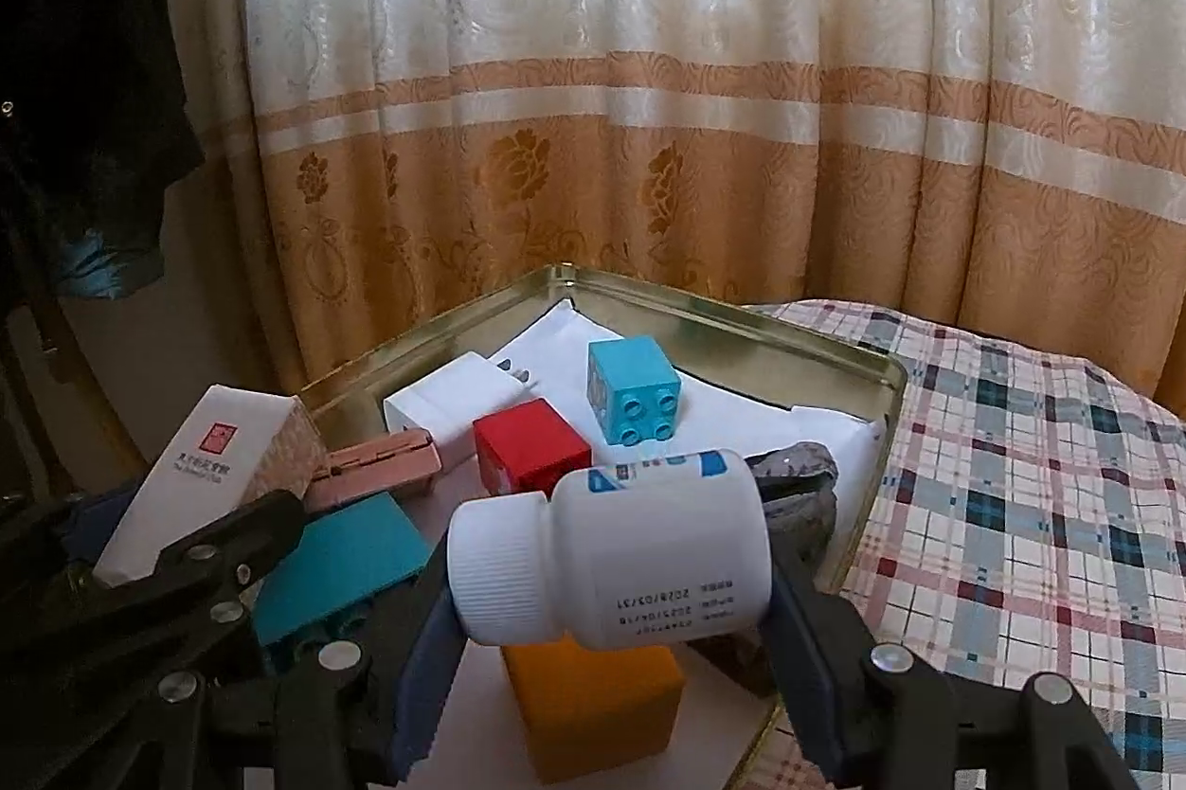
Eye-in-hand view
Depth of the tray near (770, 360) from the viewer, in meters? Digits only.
0.28
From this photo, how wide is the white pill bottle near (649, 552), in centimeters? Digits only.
3
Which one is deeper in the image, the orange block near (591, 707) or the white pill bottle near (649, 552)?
orange block
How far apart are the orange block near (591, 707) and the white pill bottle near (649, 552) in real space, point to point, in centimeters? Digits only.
5
